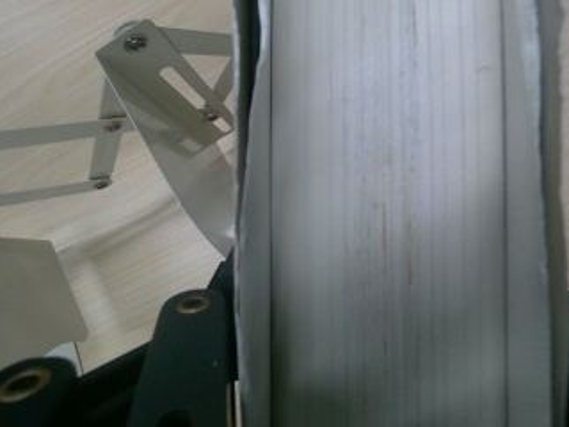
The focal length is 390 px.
- For the spot at pixel (114,330) and the spot at pixel (285,388), which is farther from the camera?
= spot at pixel (114,330)
- How far is the spot at pixel (276,374) to the spot at pixel (148,171)? Answer in centimeters. Roughly is fine. Digits only.
= 26
- Could you estimate how far the spot at pixel (40,338) is from the camera? Answer in centimeters. Roughly is fine. Digits only.
= 23
- Which is farther away in this picture, the spot at pixel (276,374) or the spot at pixel (148,171)?
= spot at pixel (148,171)
- Find the distance between the spot at pixel (344,322) and the camera. Answer in centimeters. Roughly is fine. Digits only.
= 6
